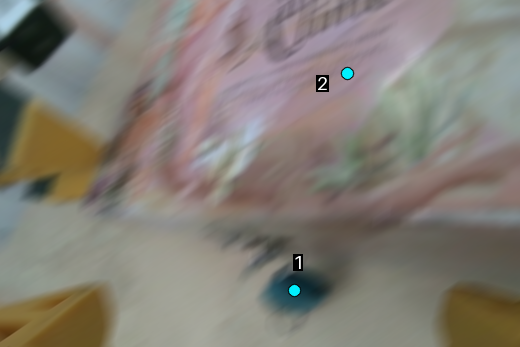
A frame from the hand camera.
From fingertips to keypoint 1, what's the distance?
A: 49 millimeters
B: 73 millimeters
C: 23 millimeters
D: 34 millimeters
B

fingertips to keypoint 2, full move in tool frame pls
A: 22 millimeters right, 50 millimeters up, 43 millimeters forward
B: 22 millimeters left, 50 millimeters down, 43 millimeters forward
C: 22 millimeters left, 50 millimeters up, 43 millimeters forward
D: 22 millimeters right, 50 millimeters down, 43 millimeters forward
A

